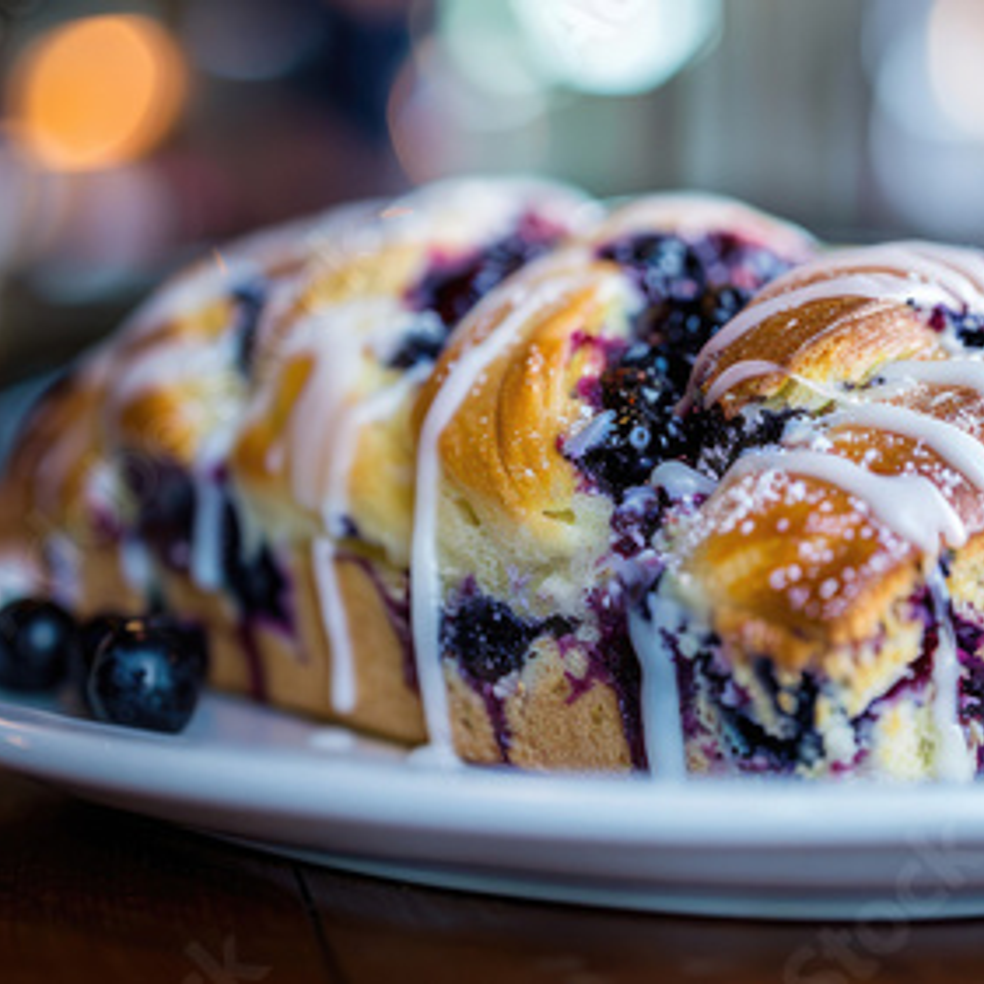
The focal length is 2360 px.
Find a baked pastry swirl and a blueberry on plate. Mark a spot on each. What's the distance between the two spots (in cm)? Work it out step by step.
Baked pastry swirl: pixel (677, 499), depth ≈ 28.4 cm
Blueberry on plate: pixel (148, 674), depth ≈ 30.6 cm
Offset in the image plane ≈ 7.2 cm
Depth offset = 30.6 - 28.4 = 2.2 cm
Distance = √(offset in the image plane² + depth offset²) = √(7.2² + 2.2²) = 7.5 cm
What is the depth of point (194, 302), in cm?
38.2
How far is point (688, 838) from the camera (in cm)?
22.4
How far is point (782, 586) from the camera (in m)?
0.255
